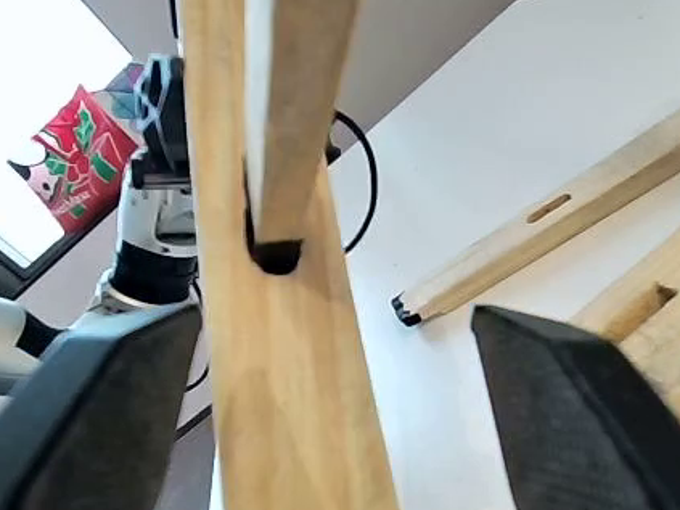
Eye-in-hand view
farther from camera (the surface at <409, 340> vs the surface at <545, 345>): the surface at <409, 340>
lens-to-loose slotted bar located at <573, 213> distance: 0.328 metres
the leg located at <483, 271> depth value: 0.356 metres
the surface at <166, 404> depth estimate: 0.081 metres
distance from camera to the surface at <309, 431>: 0.093 metres
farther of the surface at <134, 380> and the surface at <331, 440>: the surface at <331, 440>
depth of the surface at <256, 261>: 0.105 metres
